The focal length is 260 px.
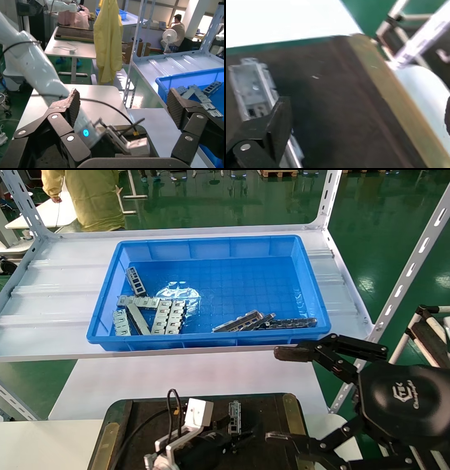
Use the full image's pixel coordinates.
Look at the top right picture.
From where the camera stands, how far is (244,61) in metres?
0.283

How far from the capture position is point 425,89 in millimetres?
453

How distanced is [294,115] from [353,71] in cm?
10.9

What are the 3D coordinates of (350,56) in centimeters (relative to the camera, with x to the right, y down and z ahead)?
(1.8, -3.8, 36.5)

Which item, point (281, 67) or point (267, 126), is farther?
point (281, 67)

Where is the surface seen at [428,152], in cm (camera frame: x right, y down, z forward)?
(12.1, 9.3, 33.8)

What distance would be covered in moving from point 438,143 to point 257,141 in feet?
0.971

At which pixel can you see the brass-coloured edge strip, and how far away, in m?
(401, 118), 0.346 m

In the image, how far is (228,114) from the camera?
25.8 cm

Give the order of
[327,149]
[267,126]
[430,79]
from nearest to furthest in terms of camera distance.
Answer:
[267,126], [327,149], [430,79]

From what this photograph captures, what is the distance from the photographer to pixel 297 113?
0.290 meters

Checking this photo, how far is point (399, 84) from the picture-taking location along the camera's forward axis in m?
0.374

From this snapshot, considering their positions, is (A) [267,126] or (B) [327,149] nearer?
(A) [267,126]

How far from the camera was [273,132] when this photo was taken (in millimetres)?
127

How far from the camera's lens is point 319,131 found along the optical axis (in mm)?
291

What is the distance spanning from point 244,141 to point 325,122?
0.188 m

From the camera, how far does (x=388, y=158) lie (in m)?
0.310

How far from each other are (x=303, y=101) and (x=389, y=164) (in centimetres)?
12.8
